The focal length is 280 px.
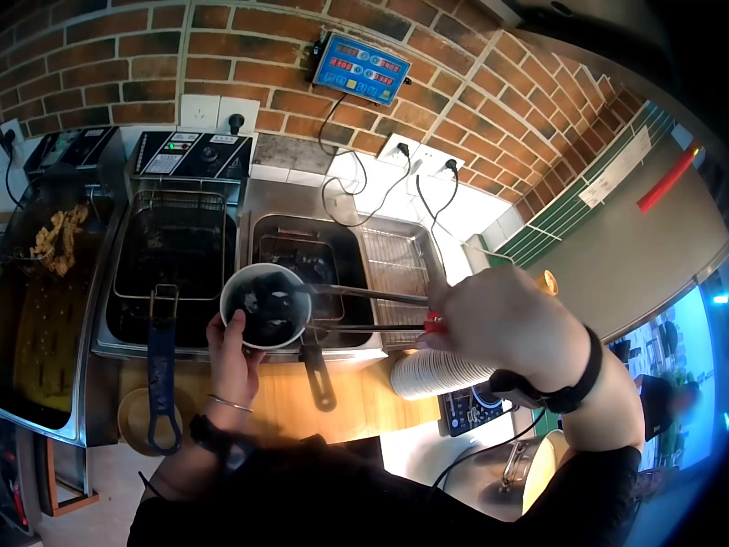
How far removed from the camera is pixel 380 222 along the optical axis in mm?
946

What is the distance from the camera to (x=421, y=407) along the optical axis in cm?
70.1

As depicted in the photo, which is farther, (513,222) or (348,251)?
(513,222)

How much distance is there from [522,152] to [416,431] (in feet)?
2.967

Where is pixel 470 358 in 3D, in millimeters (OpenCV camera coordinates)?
(88, 68, 210)

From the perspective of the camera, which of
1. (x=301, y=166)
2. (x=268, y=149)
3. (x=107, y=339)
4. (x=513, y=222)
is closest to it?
(x=107, y=339)

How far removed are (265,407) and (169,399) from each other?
330 mm

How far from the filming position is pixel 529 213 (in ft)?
3.126

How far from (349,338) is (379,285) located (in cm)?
27.0

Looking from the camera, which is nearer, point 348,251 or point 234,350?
point 234,350

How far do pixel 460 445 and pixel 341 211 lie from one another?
0.774 m

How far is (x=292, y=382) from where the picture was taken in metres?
0.587

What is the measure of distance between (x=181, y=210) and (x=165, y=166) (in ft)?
0.370

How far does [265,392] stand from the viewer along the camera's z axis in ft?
1.840

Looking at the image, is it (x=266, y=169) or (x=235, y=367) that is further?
(x=266, y=169)

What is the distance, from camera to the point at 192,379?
478 mm

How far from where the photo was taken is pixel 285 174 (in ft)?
2.259

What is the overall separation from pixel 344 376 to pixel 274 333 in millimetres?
342

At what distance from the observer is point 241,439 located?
25.6cm

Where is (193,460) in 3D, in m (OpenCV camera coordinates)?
(-0.187, 0.218, 0.223)

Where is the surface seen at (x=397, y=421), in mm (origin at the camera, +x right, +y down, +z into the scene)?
(97, 383, 655)

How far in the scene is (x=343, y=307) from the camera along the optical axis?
0.594 metres

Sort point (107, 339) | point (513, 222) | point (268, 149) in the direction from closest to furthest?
point (107, 339)
point (268, 149)
point (513, 222)
